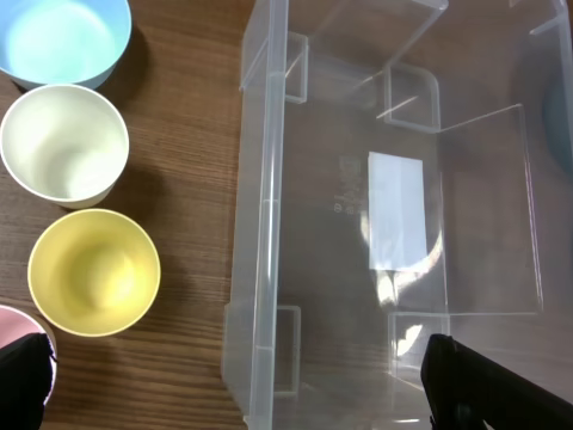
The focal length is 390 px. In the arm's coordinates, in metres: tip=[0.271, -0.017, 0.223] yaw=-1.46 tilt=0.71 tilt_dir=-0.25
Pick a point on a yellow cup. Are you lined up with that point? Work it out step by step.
Yellow cup: at (93, 260)
Spot straight below the gripper: (154, 311)
Offset right in the picture ≈ -0.050 m
Offset up in the picture ≈ 0.039 m
Picture right, in the arm's axes = (cos(yaw), sin(yaw)) = (cos(-1.46), sin(-1.46)) = (0.111, -0.994)
Picture up, in the arm's axes = (-sin(yaw), cos(yaw)) = (0.994, 0.111)
Move = offset right · picture right + offset up · picture up = -0.050 · (0.111, -0.994) + 0.039 · (0.994, 0.111) = (0.033, 0.054) m
Target = tip + move = (0.271, -0.017) + (0.033, 0.054) = (0.304, 0.037) m
Length of the move = √(0.033² + 0.054²) = 0.063 m
Lined up (within 0.02 m)? 0.063 ≥ 0.02, so no
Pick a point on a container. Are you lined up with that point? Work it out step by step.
Container: at (414, 237)
Spot straight below the gripper: (154, 311)
Offset right in the picture ≈ 0.265 m
Offset up in the picture ≈ 0.074 m
Picture right, in the arm's axes = (cos(yaw), sin(yaw)) = (cos(-1.46), sin(-1.46)) = (0.111, -0.994)
Picture up, in the arm's axes = (-sin(yaw), cos(yaw)) = (0.994, 0.111)
Move = offset right · picture right + offset up · picture up = 0.265 · (0.111, -0.994) + 0.074 · (0.994, 0.111) = (0.103, -0.255) m
Target = tip + move = (0.271, -0.017) + (0.103, -0.255) = (0.374, -0.272) m
Length of the move = √(0.103² + (-0.255)²) = 0.275 m
Lined up (within 0.02 m)? 0.275 ≥ 0.02, so no
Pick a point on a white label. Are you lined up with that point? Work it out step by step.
White label: at (396, 183)
Spot straight below the gripper: (154, 311)
Offset right in the picture ≈ 0.246 m
Offset up in the picture ≈ 0.131 m
Picture right, in the arm's axes = (cos(yaw), sin(yaw)) = (cos(-1.46), sin(-1.46)) = (0.111, -0.994)
Picture up, in the arm's axes = (-sin(yaw), cos(yaw)) = (0.994, 0.111)
Move = offset right · picture right + offset up · picture up = 0.246 · (0.111, -0.994) + 0.131 · (0.994, 0.111) = (0.158, -0.230) m
Target = tip + move = (0.271, -0.017) + (0.158, -0.230) = (0.429, -0.247) m
Length of the move = √(0.158² + (-0.230)²) = 0.279 m
Lined up (within 0.02 m)? 0.279 ≥ 0.02, so no
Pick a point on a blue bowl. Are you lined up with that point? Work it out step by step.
Blue bowl: at (51, 41)
Spot straight below the gripper: (154, 311)
Offset right in the picture ≈ -0.099 m
Offset up in the picture ≈ 0.225 m
Picture right, in the arm's axes = (cos(yaw), sin(yaw)) = (cos(-1.46), sin(-1.46)) = (0.111, -0.994)
Picture up, in the arm's axes = (-sin(yaw), cos(yaw)) = (0.994, 0.111)
Move = offset right · picture right + offset up · picture up = -0.099 · (0.111, -0.994) + 0.225 · (0.994, 0.111) = (0.213, 0.123) m
Target = tip + move = (0.271, -0.017) + (0.213, 0.123) = (0.484, 0.106) m
Length of the move = √(0.213² + 0.123²) = 0.246 m
Lined up (within 0.02 m)? 0.246 ≥ 0.02, so no
